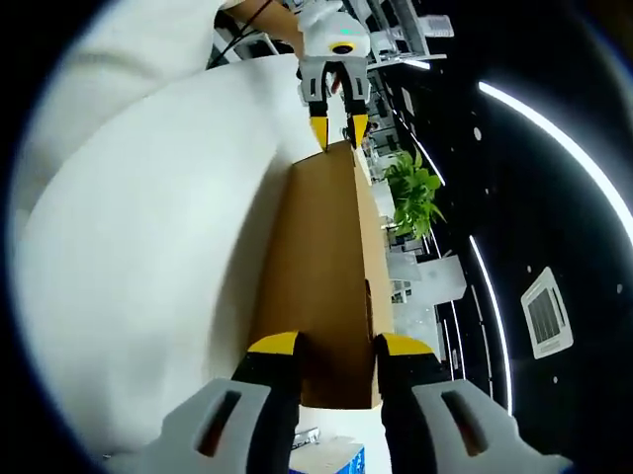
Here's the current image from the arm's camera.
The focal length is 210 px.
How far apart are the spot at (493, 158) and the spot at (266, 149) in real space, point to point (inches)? 133.9 in
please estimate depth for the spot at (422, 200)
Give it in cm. 75.0 cm
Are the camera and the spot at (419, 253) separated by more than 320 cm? yes
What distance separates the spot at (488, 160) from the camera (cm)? 242.1 cm
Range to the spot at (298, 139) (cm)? 32.4 cm
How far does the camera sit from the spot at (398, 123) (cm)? 486.9 cm
